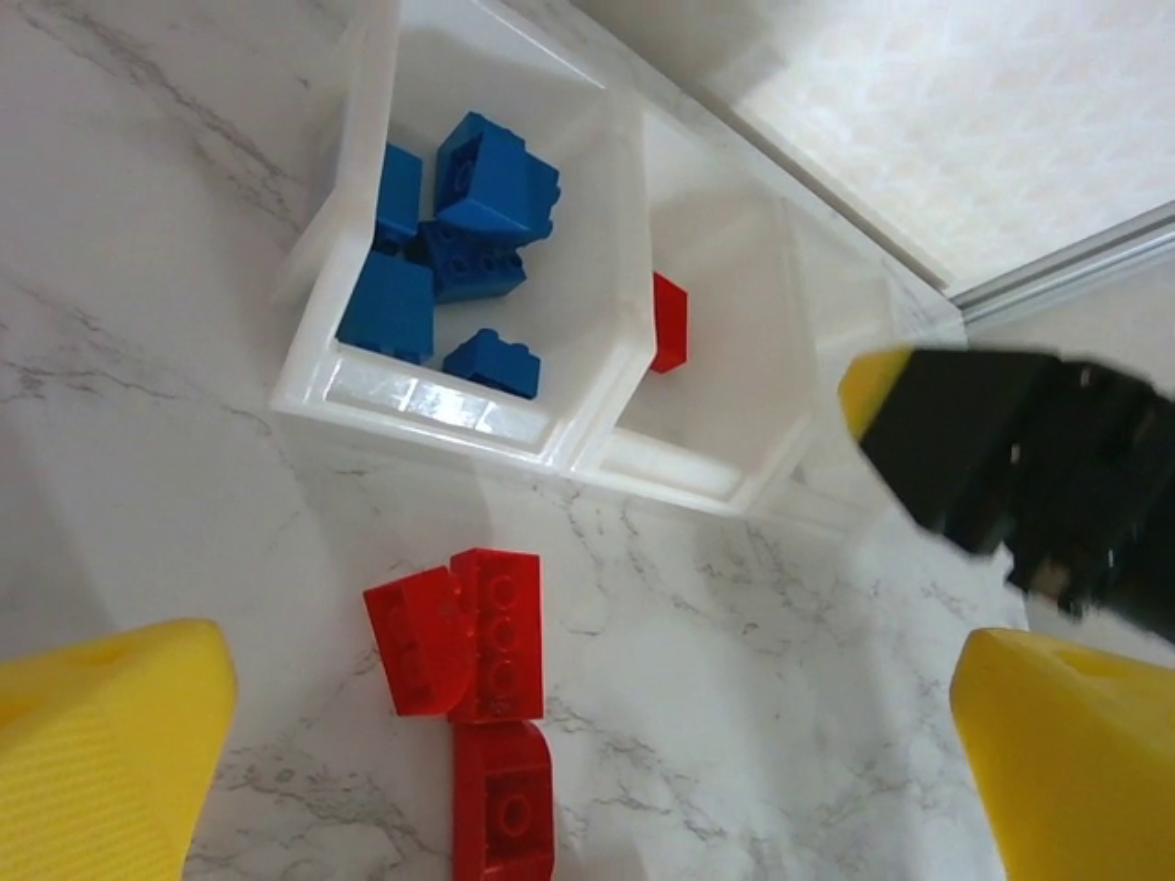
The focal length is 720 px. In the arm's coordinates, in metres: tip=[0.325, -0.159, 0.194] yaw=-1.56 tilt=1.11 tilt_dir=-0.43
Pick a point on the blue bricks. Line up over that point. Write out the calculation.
Blue bricks: pixel (448, 235)
Going straight down, the gripper lands at: (206, 709)
Gap right in the image ≈ 0.048 m
Gap up in the image ≈ 0.195 m
Image right, in the arm's axes = (cos(yaw), sin(yaw)) = (cos(-1.56), sin(-1.56)) = (0.011, -1.000)
Image up, in the arm's axes = (-sin(yaw), cos(yaw)) = (1.000, 0.011)
Move = gap right × image right + gap up × image up = 0.048 × (0.011, -1.000) + 0.195 × (1.000, 0.011) = (0.196, -0.046) m
Goal = tip + move = (0.325, -0.159) + (0.196, -0.046) = (0.521, -0.205) m
Length of the move = √(0.196² + (-0.046)²) = 0.201 m
Lined up already (within 0.02 m)? 0.201 ≥ 0.02, so no
